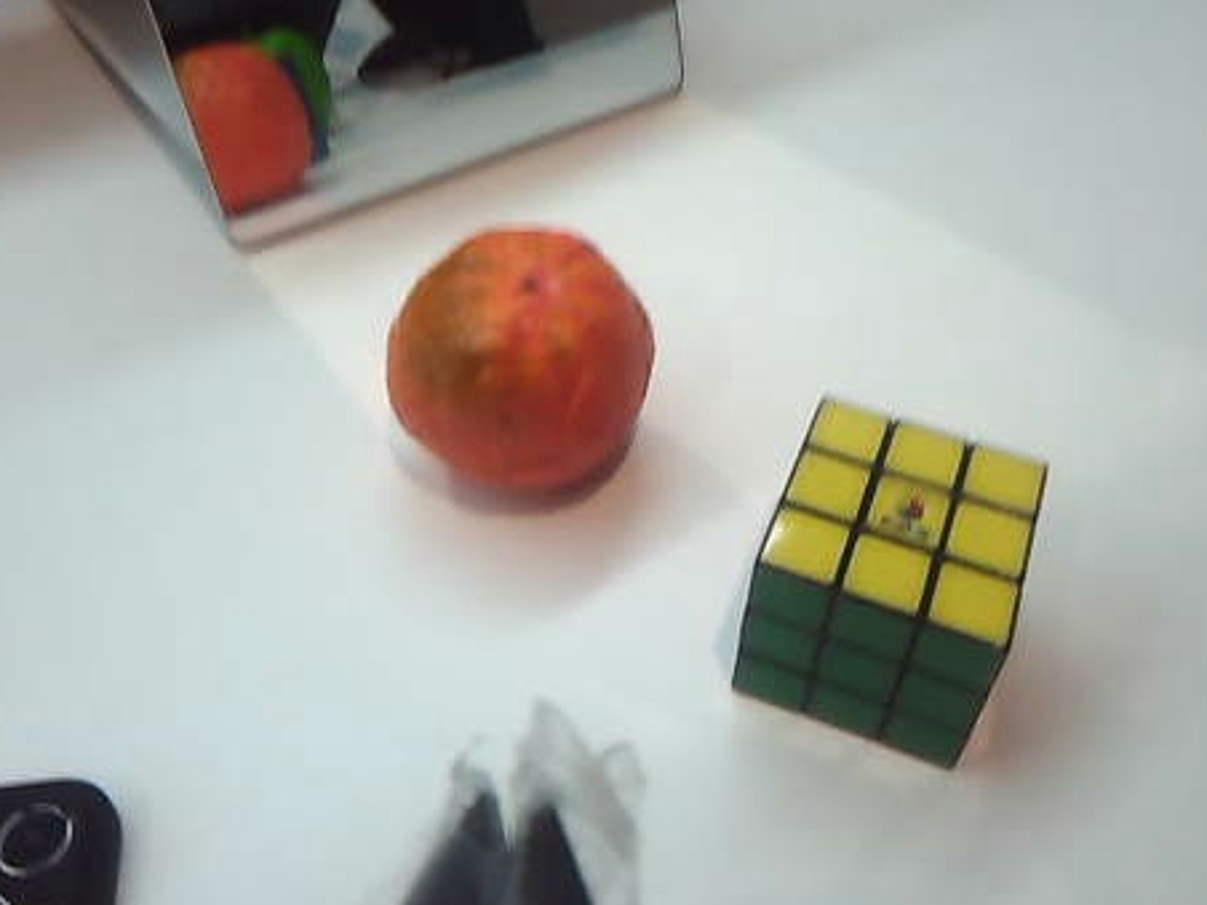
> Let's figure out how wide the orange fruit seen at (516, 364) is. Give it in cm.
7.1 cm.
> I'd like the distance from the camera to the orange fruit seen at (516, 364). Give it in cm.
30.8 cm.
